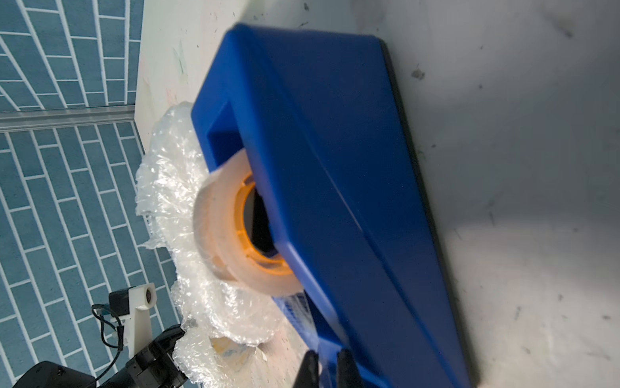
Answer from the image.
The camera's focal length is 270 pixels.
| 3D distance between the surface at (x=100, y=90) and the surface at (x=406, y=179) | 78.1 cm. |
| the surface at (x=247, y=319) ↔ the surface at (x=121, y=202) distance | 73.5 cm. |
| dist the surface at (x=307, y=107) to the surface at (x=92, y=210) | 82.8 cm. |
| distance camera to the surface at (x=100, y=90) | 64.2 cm. |
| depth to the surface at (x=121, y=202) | 73.6 cm. |
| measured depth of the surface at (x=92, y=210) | 69.7 cm. |
